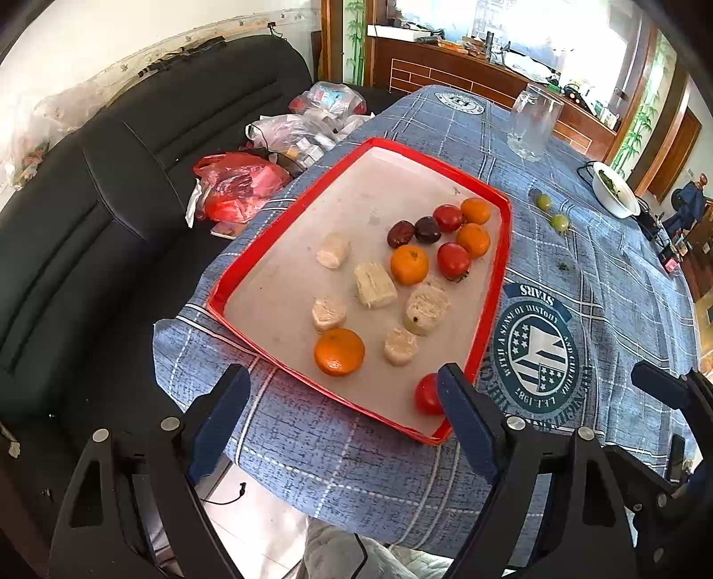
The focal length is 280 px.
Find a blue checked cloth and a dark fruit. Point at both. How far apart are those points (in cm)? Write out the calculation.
Blue checked cloth: pixel (560, 360), depth ≈ 21.0 cm
Dark fruit: pixel (427, 226), depth ≈ 25.7 cm
Offset across the image ≈ 19.6 cm
Depth offset = 25.7 - 21.0 = 4.7 cm
Total distance = √(offset across the image² + depth offset²) = √(19.6² + 4.7²) = 20.2 cm
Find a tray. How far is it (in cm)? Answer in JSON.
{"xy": [384, 181], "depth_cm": 31.5}
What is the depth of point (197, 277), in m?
0.643
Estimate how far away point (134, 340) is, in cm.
55.5
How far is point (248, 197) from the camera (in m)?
0.656
